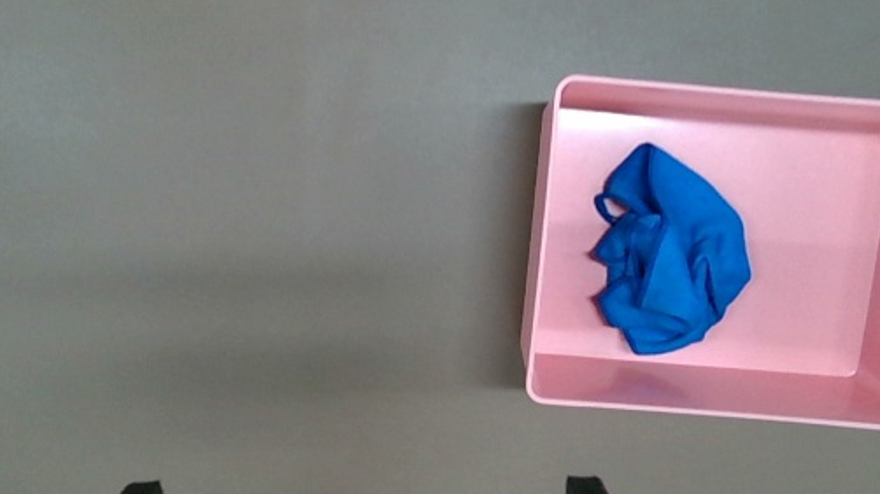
- What would you say the width of the cloth seen at (674, 254) is? Spell it out.
- fifteen centimetres
- Depth estimate for the cloth seen at (674, 254), please. Spell it out.
- fifty-five centimetres
